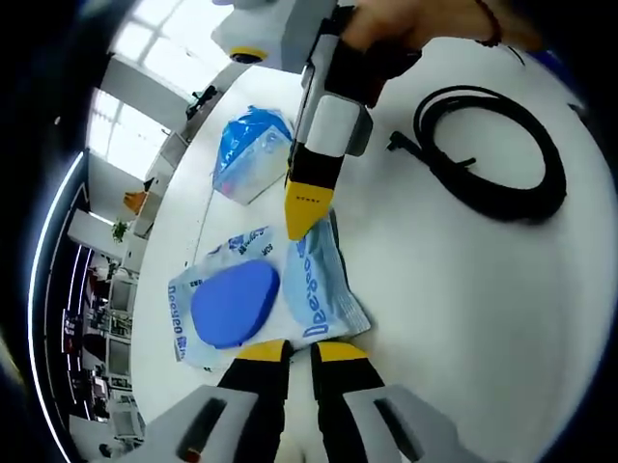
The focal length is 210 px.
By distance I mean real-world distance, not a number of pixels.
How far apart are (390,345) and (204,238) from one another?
11.08 inches

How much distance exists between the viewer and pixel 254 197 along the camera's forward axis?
23.5 cm

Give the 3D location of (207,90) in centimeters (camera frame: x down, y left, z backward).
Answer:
(-171.7, 109.7, -157.8)

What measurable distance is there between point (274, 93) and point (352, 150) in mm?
400

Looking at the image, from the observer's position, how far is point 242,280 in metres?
0.168

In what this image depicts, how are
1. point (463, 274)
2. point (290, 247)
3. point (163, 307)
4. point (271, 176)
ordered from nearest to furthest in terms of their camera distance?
point (463, 274), point (290, 247), point (271, 176), point (163, 307)

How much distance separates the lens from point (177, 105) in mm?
1894

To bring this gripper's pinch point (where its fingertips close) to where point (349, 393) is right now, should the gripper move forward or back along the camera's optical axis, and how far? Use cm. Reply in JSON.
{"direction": "back", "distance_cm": 6.7}

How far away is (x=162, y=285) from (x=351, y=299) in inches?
16.53

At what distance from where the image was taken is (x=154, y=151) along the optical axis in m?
2.604

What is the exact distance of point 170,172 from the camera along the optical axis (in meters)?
2.543

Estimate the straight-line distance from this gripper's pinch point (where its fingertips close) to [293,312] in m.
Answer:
0.013

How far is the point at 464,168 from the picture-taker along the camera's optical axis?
100 millimetres

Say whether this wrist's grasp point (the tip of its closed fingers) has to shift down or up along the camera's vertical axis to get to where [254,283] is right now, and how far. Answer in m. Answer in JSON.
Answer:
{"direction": "up", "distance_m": 0.020}

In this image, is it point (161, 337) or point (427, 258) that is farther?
point (161, 337)

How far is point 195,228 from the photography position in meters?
0.324

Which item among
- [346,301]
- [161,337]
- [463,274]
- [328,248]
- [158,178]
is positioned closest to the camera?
[463,274]

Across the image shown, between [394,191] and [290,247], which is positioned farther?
[290,247]

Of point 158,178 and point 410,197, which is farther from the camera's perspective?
point 158,178

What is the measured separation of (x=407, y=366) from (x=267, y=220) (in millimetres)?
175

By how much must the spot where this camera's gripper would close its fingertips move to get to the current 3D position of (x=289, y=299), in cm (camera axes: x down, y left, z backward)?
(-1.2, 0.9, -1.6)

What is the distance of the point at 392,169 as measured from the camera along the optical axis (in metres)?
0.137

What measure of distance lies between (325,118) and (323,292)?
0.096 m

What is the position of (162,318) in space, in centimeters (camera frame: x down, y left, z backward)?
(14.7, 28.6, -31.5)

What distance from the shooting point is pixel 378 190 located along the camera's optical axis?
0.139 metres

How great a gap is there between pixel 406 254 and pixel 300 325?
79 millimetres

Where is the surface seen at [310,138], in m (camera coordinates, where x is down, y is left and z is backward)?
(-0.054, -0.002, -0.094)
